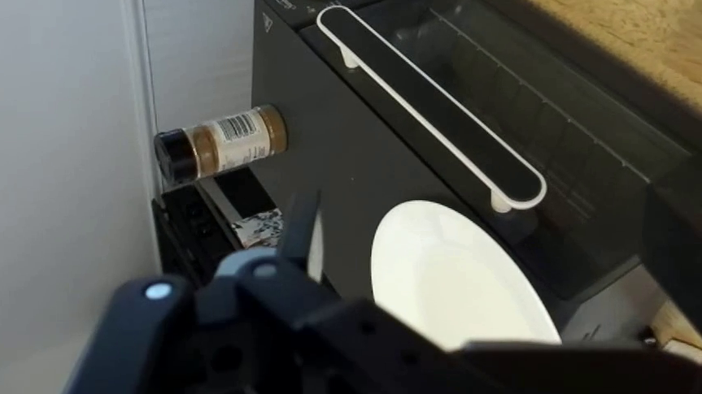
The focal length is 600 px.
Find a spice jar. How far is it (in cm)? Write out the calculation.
Position in the image: (241, 136)
Opposite edges: (158, 163), (285, 127)
Apparent span = sqrt((285 - 158)^2 + (163 - 127)^2) = 132 px
Physical span ≈ 10.5 cm
Distance = focal length * physical span / apparent span = 600 * 10.5 / 132 = 47.7 cm
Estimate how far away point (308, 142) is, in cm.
47.7
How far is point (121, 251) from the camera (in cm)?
204.5
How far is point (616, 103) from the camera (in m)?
0.405
